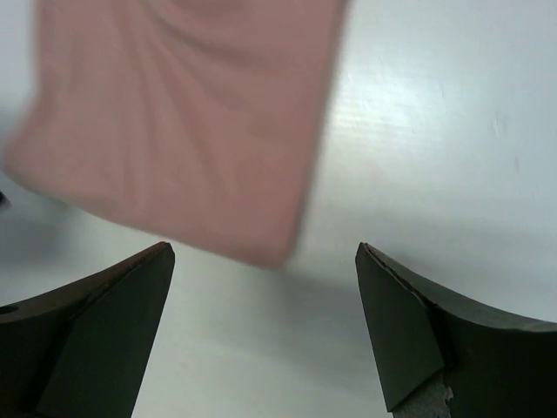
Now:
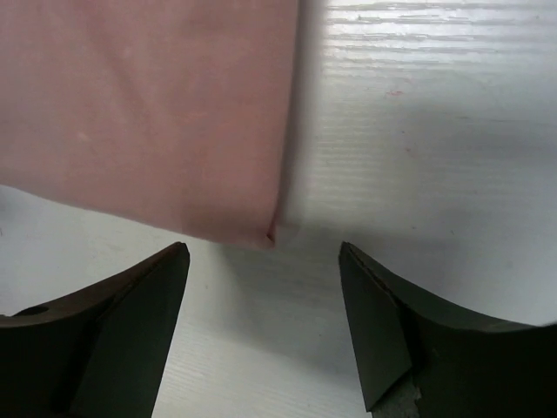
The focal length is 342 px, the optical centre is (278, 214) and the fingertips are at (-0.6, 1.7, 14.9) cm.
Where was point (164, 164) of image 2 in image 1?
[220, 207]
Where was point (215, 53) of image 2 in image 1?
[266, 145]
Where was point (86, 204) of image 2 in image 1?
[155, 229]
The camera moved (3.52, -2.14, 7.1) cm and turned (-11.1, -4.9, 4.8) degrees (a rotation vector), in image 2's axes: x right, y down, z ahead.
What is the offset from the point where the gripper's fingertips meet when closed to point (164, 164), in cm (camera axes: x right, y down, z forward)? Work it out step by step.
Same point in image 1: (220, 207)
Lens distortion: small
Corrected for the turn = (220, 207) rotated by (11.1, 4.9, -4.8) degrees = (246, 144)
Parallax in x = 246 − 164 = 82 px
Pixels from centre = 246 − 278 = -32 px
Depth = (focal length × move right − pixels from centre × move ahead) / parallax = (342 × 3.52 − (-32) × 7.1) / 82 = (1203.84 − (-227.2)) / 82 = 1431.04 / 82 = 17.5 cm
Right of the camera = (x − centre x) × depth / focal length = (164 − 278) × 17.5 / 342 = -5.8 cm
Down from the camera = (y − centre y) × depth / focal length = (164 − 214) × 17.5 / 342 = -2.6 cm
From the fingertips = (right, down, depth) − fingertips = (-5.8, -2.6, 17.5) − (-0.6, 1.7, 14.9) = (-5.2, -4.3, 2.6) cm
Between the fingers? no
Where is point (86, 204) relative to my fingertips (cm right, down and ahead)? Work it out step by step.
Same point in image 1: (155, 229)
Lens distortion: small
Corrected for the turn = (155, 229) rotated by (11.1, 4.9, -4.8) degrees = (185, 172)
Parallax in x = 185 − 86 = 99 px
Pixels from centre = 185 − 278 = -93 px
Depth = (focal length × move right − pixels from centre × move ahead) / parallax = (342 × 3.52 − (-93) × 7.1) / 99 = (1203.84 − (-660.3)) / 99 = 1864.14 / 99 = 18.8 cm
Right of the camera ≈ -10.7 cm
Down from the camera ≈ -0.6 cm
From the fingertips = (right, down, depth) − fingertips = (-10.7, -0.6, 18.8) − (-0.6, 1.7, 14.9) = (-10.1, -2.3, 3.9) cm
Between the fingers? no
